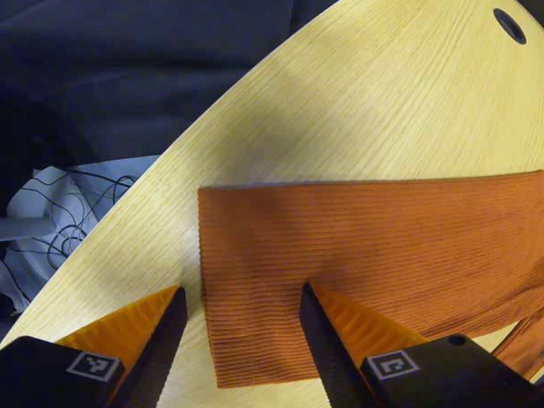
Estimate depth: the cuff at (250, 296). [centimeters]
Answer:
14.5cm.
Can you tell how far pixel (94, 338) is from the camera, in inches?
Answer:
3.3in.
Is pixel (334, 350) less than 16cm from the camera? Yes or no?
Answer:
Yes.
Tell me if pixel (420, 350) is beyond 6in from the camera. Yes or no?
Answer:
No.
